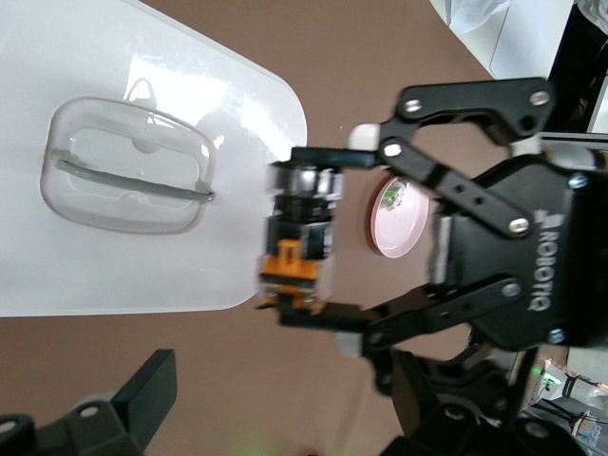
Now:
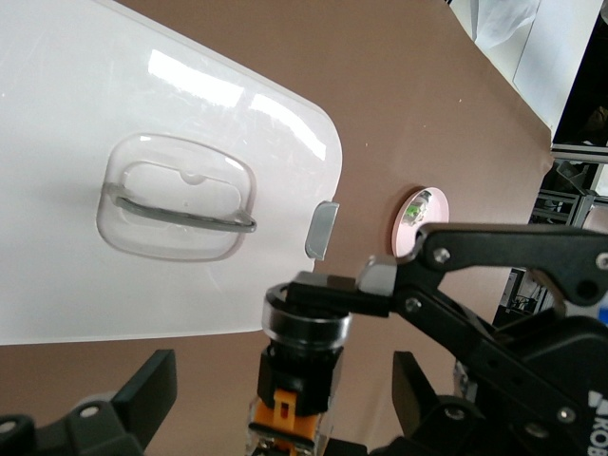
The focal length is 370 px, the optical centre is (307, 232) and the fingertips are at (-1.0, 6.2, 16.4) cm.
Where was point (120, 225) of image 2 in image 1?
[68, 193]
